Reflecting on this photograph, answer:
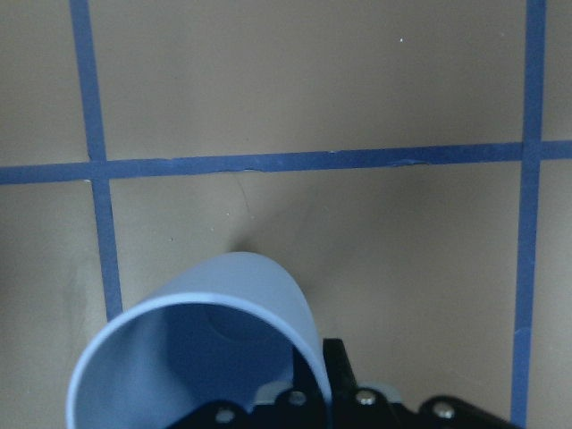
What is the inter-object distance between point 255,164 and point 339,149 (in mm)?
46

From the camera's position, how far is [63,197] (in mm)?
233

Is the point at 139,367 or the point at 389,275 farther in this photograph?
the point at 389,275

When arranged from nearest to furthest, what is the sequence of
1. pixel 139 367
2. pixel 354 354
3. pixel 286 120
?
pixel 139 367, pixel 286 120, pixel 354 354

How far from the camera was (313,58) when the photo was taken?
217 millimetres

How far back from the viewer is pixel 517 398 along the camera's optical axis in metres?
0.246

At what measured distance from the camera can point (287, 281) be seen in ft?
0.704

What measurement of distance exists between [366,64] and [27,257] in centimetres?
21.9

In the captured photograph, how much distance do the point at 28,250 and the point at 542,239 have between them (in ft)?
0.953

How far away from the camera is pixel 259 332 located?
23.0cm

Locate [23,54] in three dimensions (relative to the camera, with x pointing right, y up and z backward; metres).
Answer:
(-0.141, 0.086, -0.221)

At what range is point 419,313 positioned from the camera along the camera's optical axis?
238 millimetres

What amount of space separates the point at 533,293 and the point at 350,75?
15.9 centimetres

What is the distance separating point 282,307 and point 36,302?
0.562ft

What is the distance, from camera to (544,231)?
0.229 metres

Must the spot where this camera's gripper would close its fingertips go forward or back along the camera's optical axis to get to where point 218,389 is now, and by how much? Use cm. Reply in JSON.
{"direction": "forward", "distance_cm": 3.8}

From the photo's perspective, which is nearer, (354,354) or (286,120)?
(286,120)

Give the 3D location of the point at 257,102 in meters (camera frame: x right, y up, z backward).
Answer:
(-0.016, 0.060, -0.222)

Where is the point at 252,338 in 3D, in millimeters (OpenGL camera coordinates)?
(-20, -68, -230)

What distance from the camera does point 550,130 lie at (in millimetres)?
220

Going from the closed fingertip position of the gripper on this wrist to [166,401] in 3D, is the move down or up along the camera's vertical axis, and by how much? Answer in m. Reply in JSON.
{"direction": "down", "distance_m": 0.021}

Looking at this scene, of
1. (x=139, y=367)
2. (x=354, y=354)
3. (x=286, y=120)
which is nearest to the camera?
(x=139, y=367)

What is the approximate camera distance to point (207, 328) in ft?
0.740

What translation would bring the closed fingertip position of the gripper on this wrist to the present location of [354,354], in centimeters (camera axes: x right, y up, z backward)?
(2.7, -2.4, -8.4)

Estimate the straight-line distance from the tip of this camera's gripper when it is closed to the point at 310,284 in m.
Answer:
0.078

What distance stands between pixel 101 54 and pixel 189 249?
114 mm
